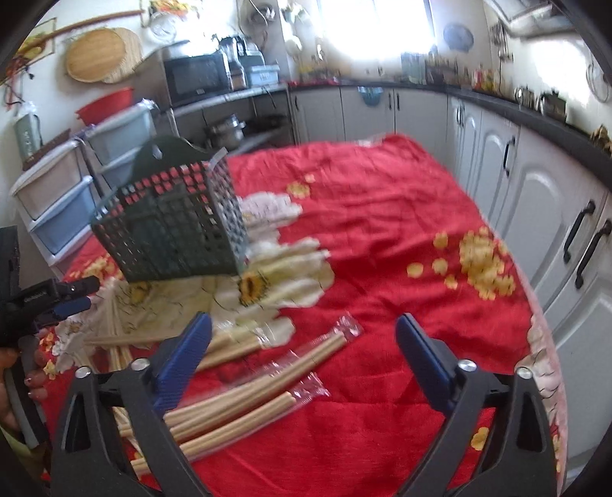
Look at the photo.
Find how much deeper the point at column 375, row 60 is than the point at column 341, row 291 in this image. 135.4 centimeters.
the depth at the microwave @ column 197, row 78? 84.0 centimeters.
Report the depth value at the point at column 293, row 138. 187.1 centimeters.
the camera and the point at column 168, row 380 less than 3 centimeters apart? No.
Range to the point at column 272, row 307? 20.5 centimeters.
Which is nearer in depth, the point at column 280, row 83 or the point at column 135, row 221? The point at column 135, row 221.
